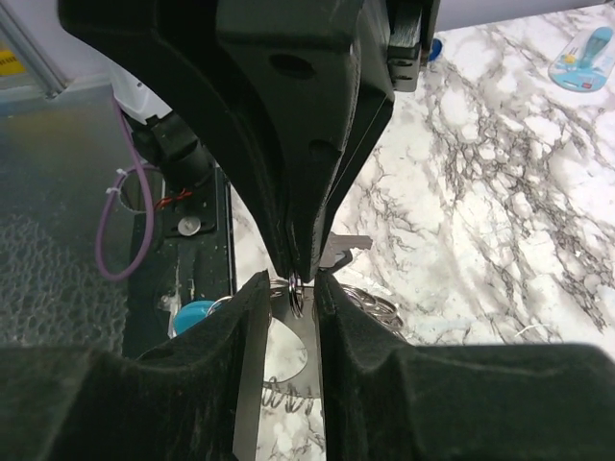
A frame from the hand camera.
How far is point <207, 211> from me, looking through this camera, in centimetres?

50.2

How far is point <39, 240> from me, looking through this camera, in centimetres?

50.6

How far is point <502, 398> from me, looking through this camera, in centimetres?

3.1

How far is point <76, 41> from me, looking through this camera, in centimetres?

63.6

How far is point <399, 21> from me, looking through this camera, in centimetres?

9.8

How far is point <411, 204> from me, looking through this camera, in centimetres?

48.7

